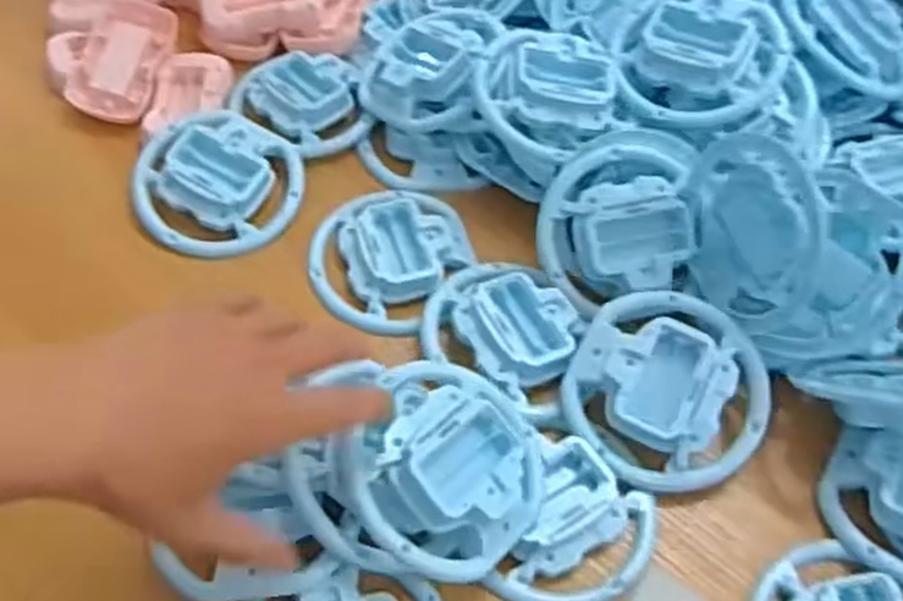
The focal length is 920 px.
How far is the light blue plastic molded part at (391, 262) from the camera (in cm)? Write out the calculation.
Endpoints: (306, 262), (476, 262)
Real span ~ 10.1 cm
Span in the image = 476 - 306 = 170 px
Distance from the camera = focal length * real span / span in the image = 920 * 10.1 / 170 = 54.7 cm
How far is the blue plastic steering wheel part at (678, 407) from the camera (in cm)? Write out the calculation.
Endpoints: (559, 394), (772, 394)
Real span ~ 11.1 cm
Span in the image = 772 - 559 = 213 px
Distance from the camera = focal length * real span / span in the image = 920 * 11.1 / 213 = 47.9 cm
